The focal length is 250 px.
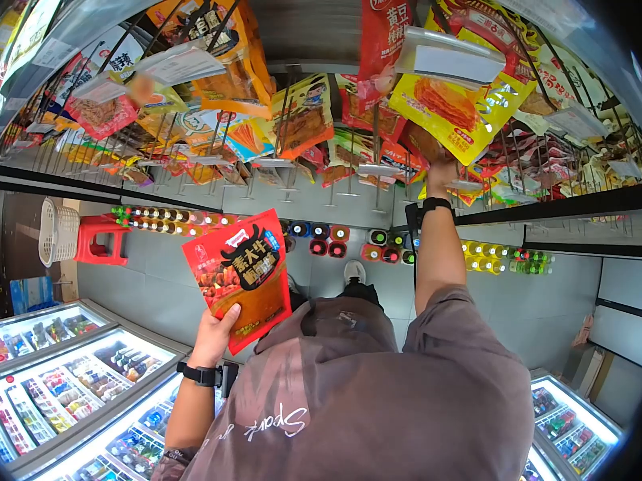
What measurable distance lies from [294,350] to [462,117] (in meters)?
0.438

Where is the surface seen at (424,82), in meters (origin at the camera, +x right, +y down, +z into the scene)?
(0.165, -0.243, 0.300)

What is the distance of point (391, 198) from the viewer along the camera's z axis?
1224 millimetres

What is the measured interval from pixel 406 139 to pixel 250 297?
58.8cm

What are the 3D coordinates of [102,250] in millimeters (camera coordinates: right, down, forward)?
(-1900, 104, 1517)

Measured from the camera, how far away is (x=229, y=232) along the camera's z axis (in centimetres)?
38.2

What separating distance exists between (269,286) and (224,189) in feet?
3.178

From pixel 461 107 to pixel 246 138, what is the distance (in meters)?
0.494

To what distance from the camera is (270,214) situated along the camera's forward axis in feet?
1.394

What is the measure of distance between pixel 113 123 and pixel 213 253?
0.463 m

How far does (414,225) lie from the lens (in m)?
0.515

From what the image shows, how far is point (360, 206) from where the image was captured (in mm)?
1243

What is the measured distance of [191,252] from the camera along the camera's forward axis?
1.133 feet

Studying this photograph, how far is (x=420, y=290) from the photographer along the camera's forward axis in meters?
0.384

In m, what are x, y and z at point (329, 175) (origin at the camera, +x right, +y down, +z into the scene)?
(0.042, -0.315, 1.160)

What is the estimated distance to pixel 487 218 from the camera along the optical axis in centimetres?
43.6

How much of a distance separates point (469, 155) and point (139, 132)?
1035 mm

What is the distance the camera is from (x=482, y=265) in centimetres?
119.0
